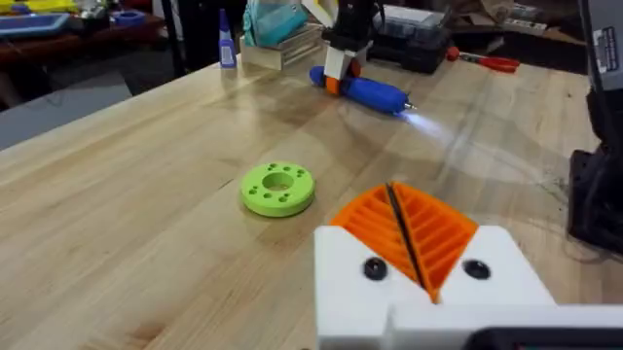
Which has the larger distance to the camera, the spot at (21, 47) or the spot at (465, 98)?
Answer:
the spot at (21, 47)
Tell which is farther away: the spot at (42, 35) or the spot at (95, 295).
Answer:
the spot at (42, 35)
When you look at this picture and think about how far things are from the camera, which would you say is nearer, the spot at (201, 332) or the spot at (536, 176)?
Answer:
the spot at (201, 332)
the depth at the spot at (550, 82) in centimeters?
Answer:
77 cm
